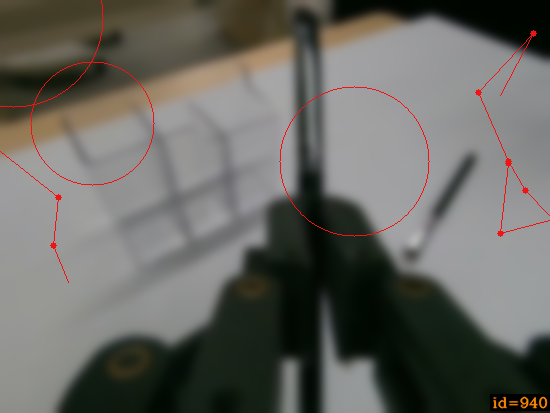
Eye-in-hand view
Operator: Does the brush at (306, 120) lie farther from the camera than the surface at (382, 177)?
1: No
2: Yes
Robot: 1
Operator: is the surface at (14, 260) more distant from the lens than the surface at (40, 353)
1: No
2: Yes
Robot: 2
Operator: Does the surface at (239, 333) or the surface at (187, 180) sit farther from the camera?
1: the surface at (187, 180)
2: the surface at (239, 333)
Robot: 1
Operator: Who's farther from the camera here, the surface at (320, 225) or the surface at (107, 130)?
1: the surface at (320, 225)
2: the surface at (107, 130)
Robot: 2
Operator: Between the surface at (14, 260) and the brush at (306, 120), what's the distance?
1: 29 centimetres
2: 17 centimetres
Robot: 1
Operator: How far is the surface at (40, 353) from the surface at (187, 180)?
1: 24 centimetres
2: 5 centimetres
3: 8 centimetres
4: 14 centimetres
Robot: 4
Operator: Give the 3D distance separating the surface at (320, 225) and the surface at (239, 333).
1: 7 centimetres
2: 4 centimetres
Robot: 2
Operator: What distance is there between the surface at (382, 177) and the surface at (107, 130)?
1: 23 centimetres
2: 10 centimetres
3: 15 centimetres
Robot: 1
